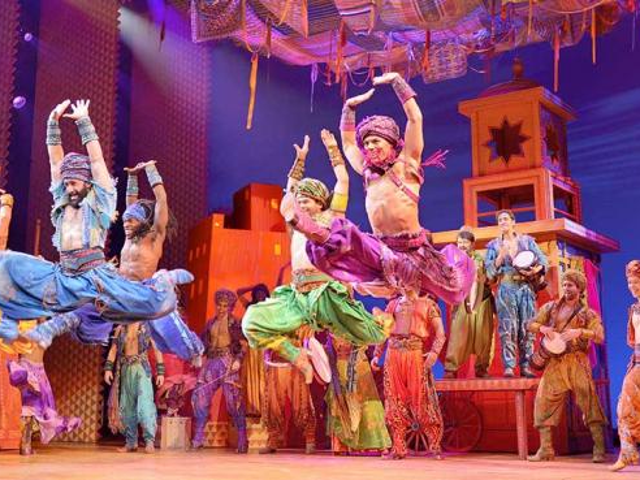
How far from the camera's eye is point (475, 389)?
24.0ft

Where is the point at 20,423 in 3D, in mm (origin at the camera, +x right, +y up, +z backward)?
(-2840, -1738, -8228)

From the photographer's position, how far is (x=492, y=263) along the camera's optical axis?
758 cm

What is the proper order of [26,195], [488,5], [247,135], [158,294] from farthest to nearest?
[247,135], [26,195], [488,5], [158,294]

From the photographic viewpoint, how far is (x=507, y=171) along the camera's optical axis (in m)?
8.46

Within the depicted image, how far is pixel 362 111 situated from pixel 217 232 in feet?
10.3

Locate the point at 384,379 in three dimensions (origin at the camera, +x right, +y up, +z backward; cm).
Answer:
(53, -115, -723)

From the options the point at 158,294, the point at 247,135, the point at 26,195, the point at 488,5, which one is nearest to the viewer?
the point at 158,294

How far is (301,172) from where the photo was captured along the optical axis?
5.41 m

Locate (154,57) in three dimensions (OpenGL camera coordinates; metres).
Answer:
(-2.00, 2.20, -10.52)

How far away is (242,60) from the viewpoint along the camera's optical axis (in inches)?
453

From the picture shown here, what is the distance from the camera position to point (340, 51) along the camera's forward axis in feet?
24.9

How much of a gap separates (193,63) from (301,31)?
2.75 meters

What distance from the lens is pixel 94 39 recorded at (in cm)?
1005

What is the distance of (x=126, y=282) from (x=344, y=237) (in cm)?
135

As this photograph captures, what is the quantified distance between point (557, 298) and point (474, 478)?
10.5ft

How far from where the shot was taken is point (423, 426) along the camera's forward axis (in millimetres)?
7102

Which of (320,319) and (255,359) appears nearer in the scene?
(320,319)

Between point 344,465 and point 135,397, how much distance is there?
2551mm

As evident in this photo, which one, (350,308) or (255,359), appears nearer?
(350,308)

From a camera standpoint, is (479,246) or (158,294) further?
(479,246)

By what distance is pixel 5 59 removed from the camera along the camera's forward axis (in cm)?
925

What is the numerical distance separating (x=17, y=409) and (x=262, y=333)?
4.22 m
